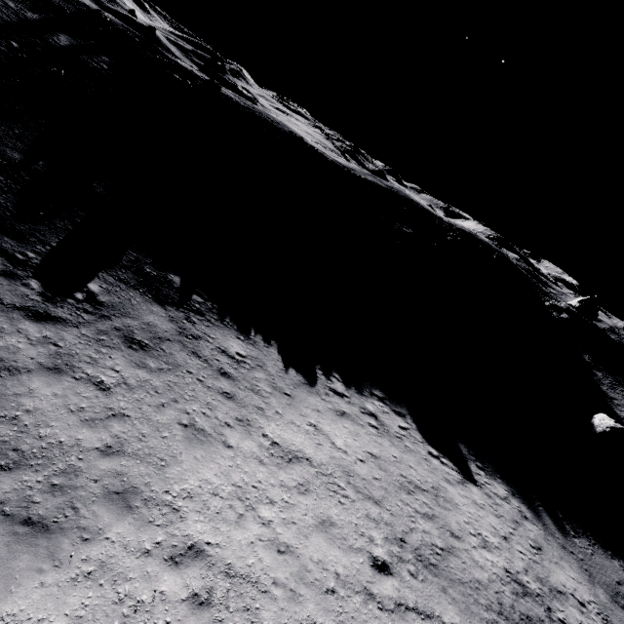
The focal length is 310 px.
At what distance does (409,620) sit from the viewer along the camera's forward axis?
8.72m

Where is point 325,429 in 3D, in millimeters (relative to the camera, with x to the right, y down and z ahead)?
(547, 4881, 12961)

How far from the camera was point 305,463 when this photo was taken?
11.1 metres

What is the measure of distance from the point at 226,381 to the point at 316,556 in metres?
6.33

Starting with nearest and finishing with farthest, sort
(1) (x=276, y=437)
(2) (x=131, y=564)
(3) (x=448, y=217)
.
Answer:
(2) (x=131, y=564) → (1) (x=276, y=437) → (3) (x=448, y=217)

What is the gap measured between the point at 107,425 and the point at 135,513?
247cm

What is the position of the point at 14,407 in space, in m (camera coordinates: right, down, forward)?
(-7.45, 2.38, 7.80)

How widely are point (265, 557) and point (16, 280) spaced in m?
11.6

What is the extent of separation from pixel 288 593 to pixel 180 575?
8.73 ft

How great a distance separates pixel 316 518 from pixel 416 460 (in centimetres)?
682

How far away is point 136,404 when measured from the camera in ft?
31.2

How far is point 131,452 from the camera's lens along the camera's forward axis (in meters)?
8.44

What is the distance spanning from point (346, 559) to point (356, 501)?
195cm

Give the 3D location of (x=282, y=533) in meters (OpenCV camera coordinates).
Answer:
(-0.84, 6.23, 8.77)

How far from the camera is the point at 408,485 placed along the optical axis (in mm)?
12945

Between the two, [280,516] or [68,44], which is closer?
[280,516]

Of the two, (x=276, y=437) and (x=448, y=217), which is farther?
(x=448, y=217)

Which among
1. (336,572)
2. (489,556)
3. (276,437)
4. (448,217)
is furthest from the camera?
(448,217)

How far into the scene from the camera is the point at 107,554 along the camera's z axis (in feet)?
22.0

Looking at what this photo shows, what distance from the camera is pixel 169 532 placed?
752 centimetres

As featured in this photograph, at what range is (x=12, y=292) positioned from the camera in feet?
32.7

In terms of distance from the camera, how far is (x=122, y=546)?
692 centimetres

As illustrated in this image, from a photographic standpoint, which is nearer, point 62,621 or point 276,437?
point 62,621
